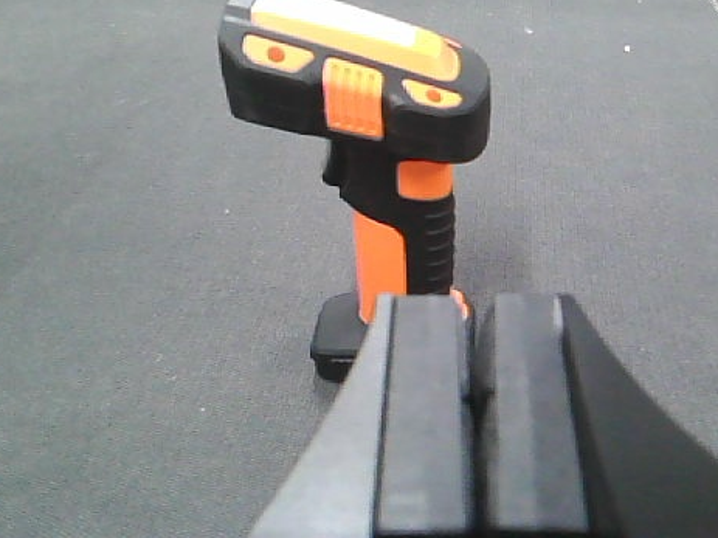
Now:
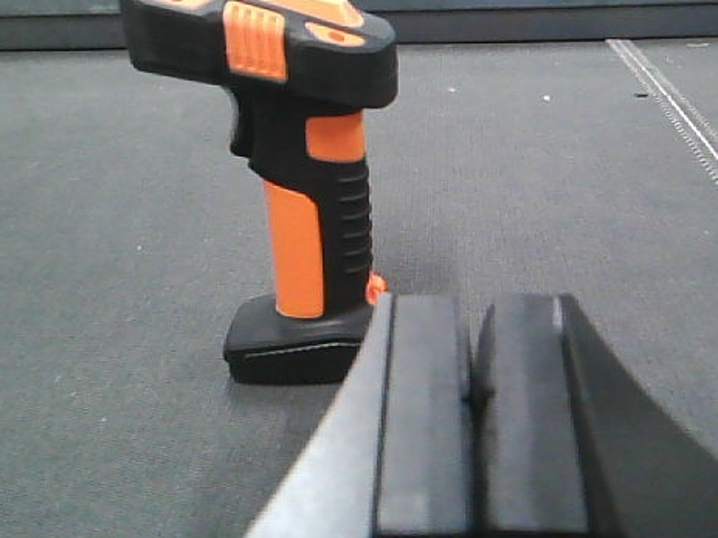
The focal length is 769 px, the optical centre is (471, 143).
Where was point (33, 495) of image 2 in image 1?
[143, 488]
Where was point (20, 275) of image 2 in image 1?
[118, 234]
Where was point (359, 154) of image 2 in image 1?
[446, 191]
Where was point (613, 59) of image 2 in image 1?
out of view
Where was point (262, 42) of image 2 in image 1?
[360, 102]
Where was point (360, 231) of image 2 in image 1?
[444, 259]
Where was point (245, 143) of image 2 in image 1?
[337, 177]
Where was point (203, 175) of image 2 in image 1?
hidden
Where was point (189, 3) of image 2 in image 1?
[290, 65]
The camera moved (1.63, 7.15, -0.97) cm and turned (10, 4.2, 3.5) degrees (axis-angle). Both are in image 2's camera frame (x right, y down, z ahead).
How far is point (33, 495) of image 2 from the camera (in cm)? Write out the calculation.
Match in image 1: (143, 488)
Lens distortion: small
Without the rotation = (143, 488) rotated by (-10, -4.2, -3.5) degrees = (64, 707)
Disparity in y = 707 - 495 = 212 px
Pixels from centre = 707 - 143 = 564 px
Depth = (focal length * move down - pixels from centre * move ahead) / disparity = (769 * 7.15 - 564 * (-0.97)) / 212 = (5498.35 - (-547.08)) / 212 = 6045.43 / 212 = 28.5 cm
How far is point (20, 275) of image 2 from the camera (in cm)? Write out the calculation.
Match in image 1: (118, 234)
Lens distortion: small
Without the rotation = (118, 234) rotated by (-10, -4.2, -3.5) degrees = (42, 406)
Disparity in y = 406 - 275 = 131 px
Pixels from centre = 406 - 143 = 263 px
Depth = (focal length * move down - pixels from centre * move ahead) / disparity = (769 * 7.15 - 263 * (-0.97)) / 131 = (5498.35 - (-255.11)) / 131 = 5753.46 / 131 = 43.9 cm
